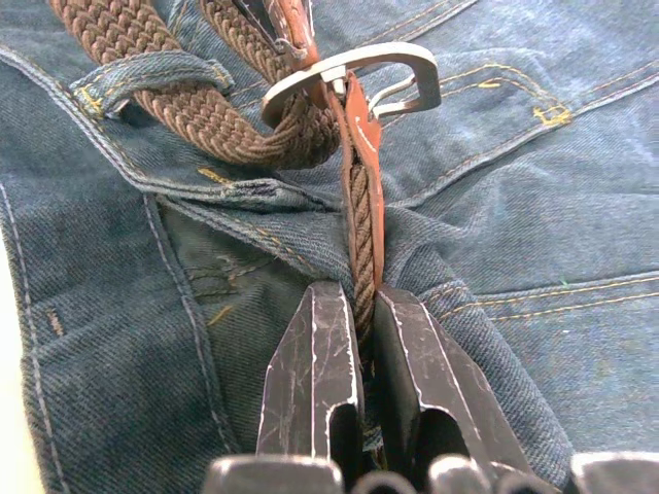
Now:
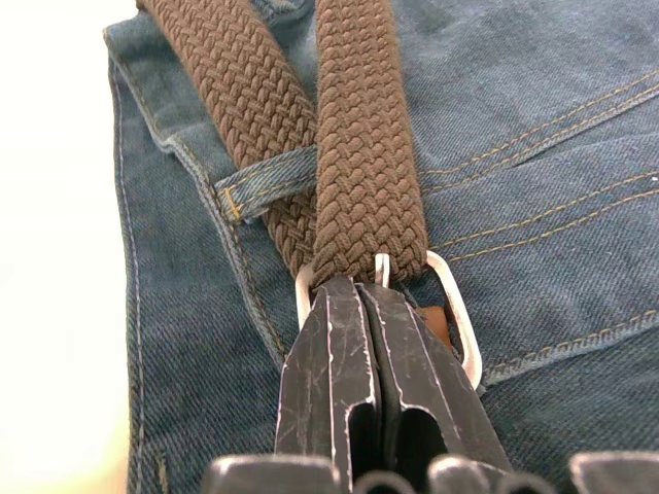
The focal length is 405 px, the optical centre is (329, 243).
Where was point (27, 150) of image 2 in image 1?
out of view
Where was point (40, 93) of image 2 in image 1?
out of view
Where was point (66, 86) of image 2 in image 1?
out of view
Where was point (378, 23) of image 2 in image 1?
out of view
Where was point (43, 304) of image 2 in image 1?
out of view
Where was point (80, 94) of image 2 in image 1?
out of view
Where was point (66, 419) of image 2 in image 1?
out of view
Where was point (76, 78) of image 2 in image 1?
out of view
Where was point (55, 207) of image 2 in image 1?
out of view
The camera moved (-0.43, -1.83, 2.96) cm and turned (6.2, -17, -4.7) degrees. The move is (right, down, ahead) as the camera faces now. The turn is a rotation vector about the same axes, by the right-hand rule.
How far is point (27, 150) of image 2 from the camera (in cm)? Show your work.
In image 1: out of view, so can't triangulate
Depth by eye ≈ 16.7 cm
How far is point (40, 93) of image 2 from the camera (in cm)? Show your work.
In image 1: out of view, so can't triangulate
Depth by eye ≈ 18.5 cm
